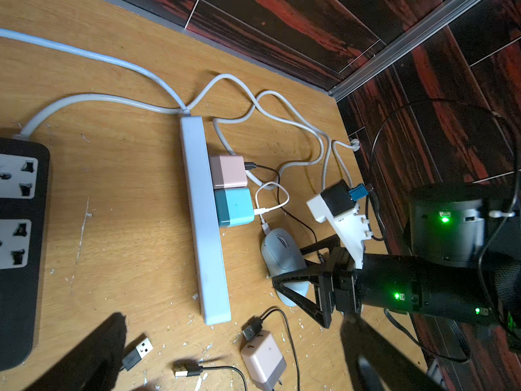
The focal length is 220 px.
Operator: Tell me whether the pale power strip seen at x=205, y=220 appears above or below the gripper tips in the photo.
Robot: The pale power strip seen at x=205, y=220 appears above the gripper tips in the photo.
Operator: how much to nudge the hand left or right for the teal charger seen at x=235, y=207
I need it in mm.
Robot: Seen from the wrist camera, the teal charger seen at x=235, y=207 is offset from the fingertips by 7 millimeters right.
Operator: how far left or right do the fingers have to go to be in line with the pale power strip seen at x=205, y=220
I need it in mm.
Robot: The sideways correction needed to align the end effector with the pale power strip seen at x=205, y=220 is 25 millimeters left.
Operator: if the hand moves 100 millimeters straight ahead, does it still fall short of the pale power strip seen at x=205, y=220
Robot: yes
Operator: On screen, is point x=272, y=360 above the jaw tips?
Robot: No.
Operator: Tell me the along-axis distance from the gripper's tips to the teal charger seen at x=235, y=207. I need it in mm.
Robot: Along the gripper's pointing direction, the teal charger seen at x=235, y=207 lies ahead of the fingertips by 160 millimeters.
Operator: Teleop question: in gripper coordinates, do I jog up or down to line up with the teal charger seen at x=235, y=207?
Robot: In gripper coordinates, the vertical direction toward the teal charger seen at x=235, y=207 is down.
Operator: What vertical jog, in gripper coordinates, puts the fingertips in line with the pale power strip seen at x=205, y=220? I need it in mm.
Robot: For the arm to point straight at the pale power strip seen at x=205, y=220, its up/down shift in gripper coordinates is 41 millimeters down.
